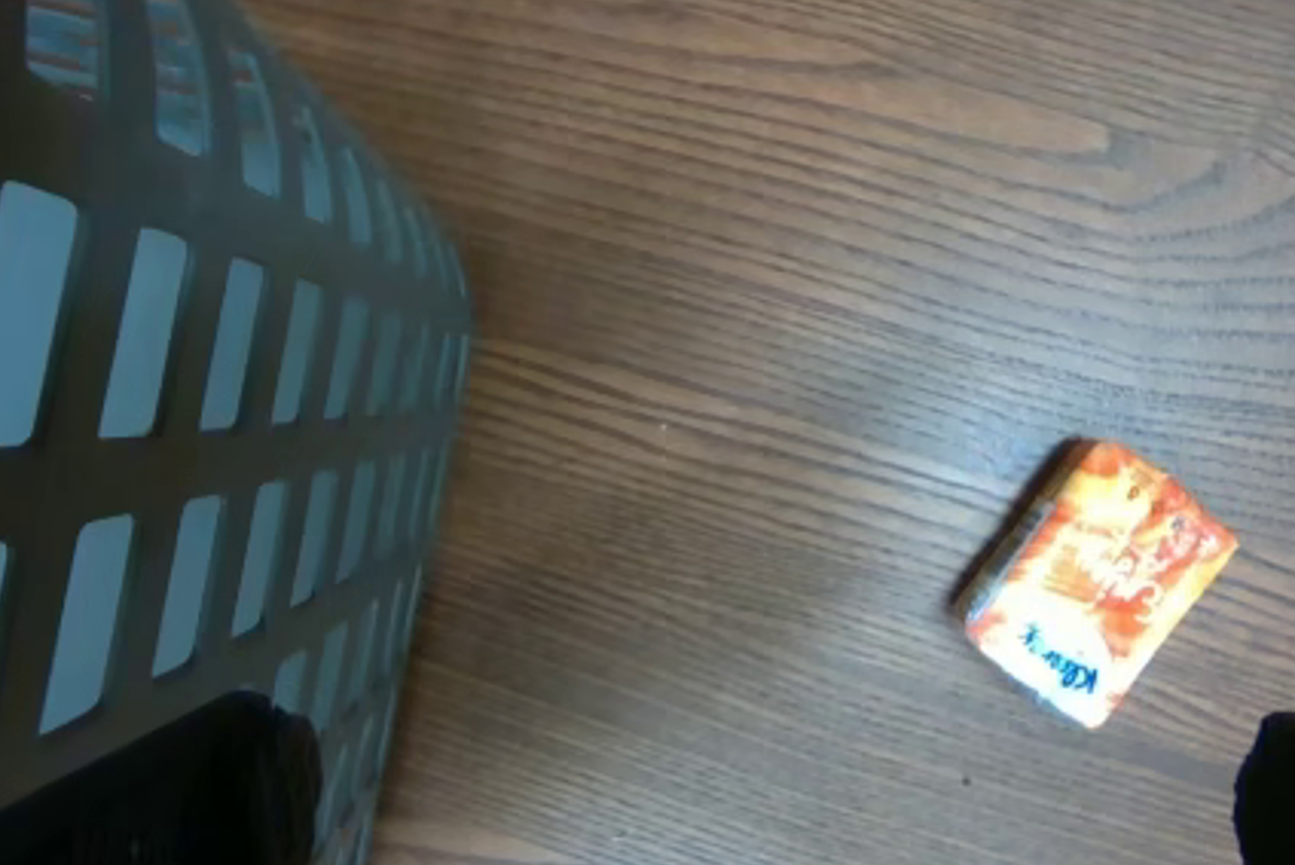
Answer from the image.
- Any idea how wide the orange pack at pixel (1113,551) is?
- 7.7 centimetres.
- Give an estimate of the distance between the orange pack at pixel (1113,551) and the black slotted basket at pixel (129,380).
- 26.4 centimetres.
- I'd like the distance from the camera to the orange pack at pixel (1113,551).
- 30.4 centimetres.
